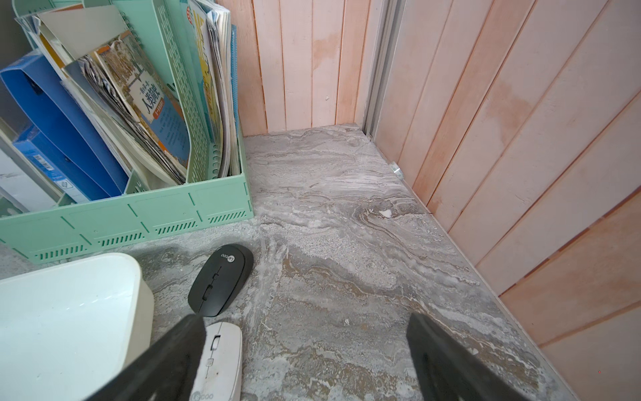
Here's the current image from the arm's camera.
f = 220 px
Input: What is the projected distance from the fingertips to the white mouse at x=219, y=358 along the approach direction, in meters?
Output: 0.078 m
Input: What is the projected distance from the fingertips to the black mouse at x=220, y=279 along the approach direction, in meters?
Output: 0.156 m
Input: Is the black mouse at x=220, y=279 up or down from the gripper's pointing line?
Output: down
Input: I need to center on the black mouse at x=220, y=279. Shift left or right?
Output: left
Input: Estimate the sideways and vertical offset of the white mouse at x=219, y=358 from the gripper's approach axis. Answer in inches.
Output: left by 3.7 in / down by 6.3 in
